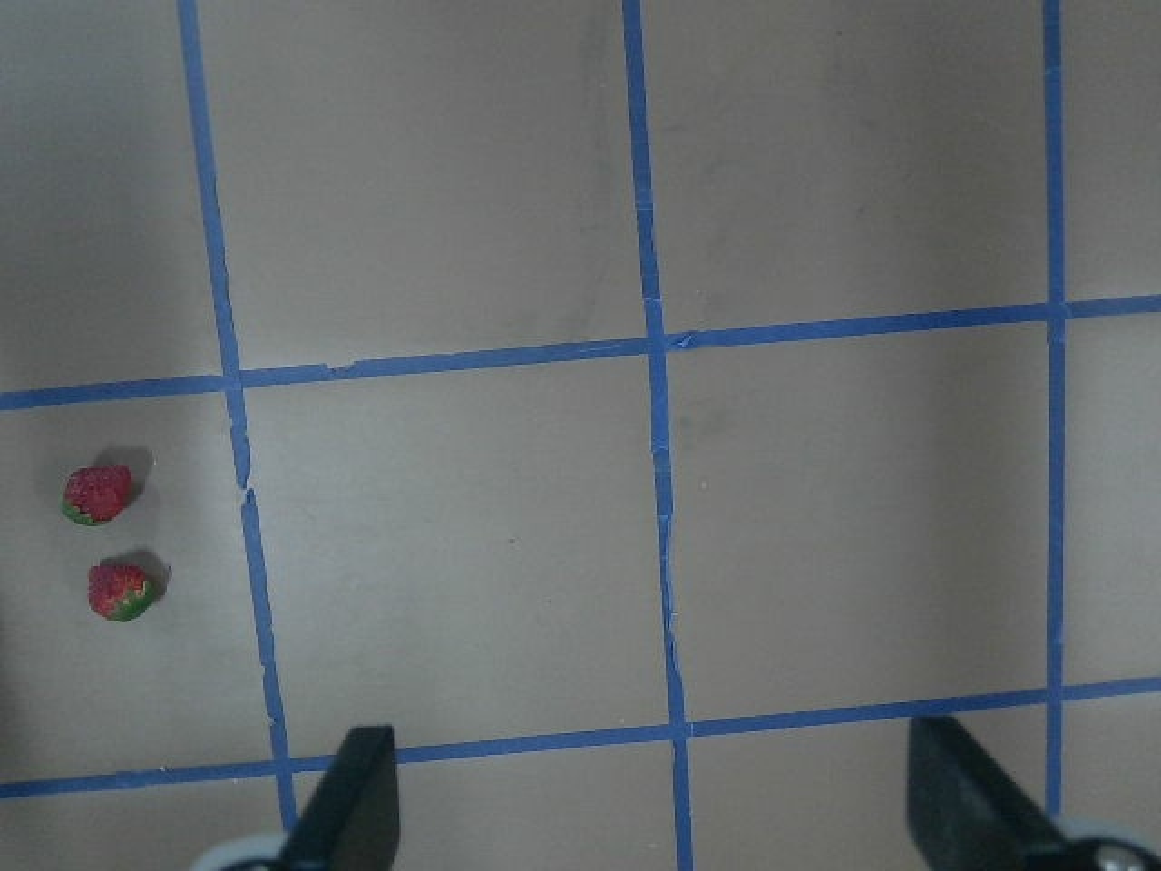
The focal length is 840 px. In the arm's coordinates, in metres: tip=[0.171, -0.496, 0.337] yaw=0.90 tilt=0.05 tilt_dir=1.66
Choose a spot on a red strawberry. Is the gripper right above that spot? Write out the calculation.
Red strawberry: pixel (95, 499)
Spot straight below the gripper: (589, 497)
Error right in the picture ~ -0.272 m
Error up in the picture ~ 0.011 m
Picture right, in the arm's axes = (cos(yaw), sin(yaw)) = (cos(0.90), sin(0.90)) = (0.622, 0.783)
Picture up, in the arm's axes = (-sin(yaw), cos(yaw)) = (-0.783, 0.622)
Move = error right * picture right + error up * picture up = -0.272 * (0.622, 0.783) + 0.011 * (-0.783, 0.622) = (-0.178, -0.206) m
Goal = tip + move = (0.171, -0.496) + (-0.178, -0.206) = (-0.007, -0.702) m
Distance to move = sqrt((-0.178)**2 + (-0.206)**2) = 0.272 m
Lined up (within 0.02 m)? 0.272 >= 0.02, so no
